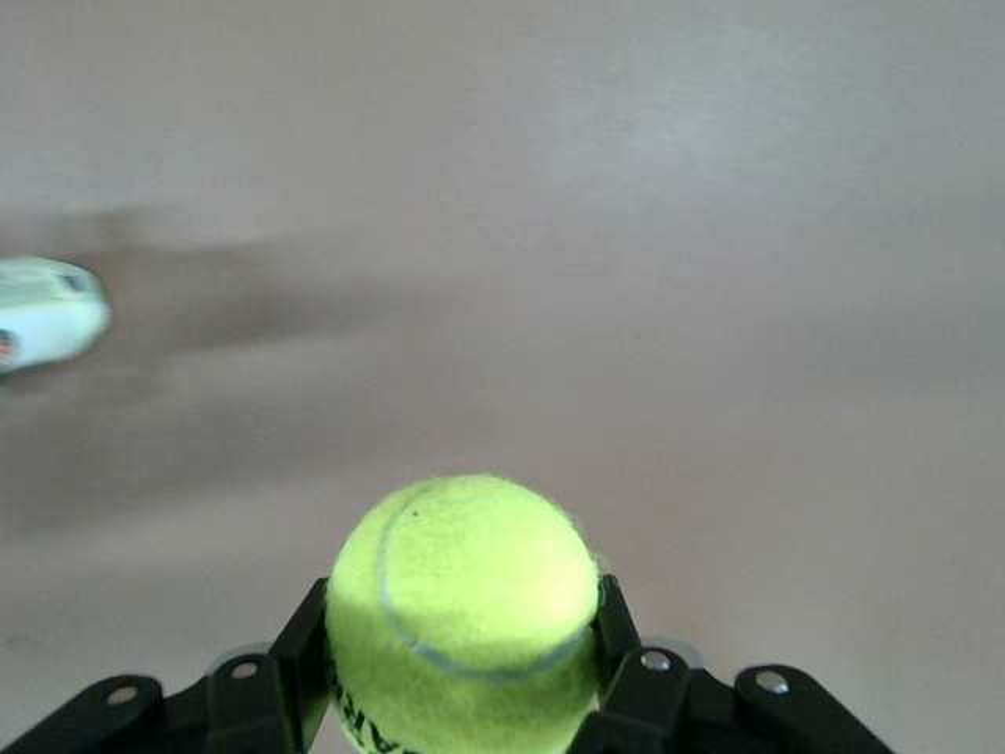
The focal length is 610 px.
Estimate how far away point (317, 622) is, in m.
0.13
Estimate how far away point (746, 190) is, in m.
0.46
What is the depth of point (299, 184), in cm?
44.9
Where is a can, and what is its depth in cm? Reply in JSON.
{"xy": [47, 310], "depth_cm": 38.3}
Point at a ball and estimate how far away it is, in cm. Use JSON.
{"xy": [462, 605], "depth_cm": 12.4}
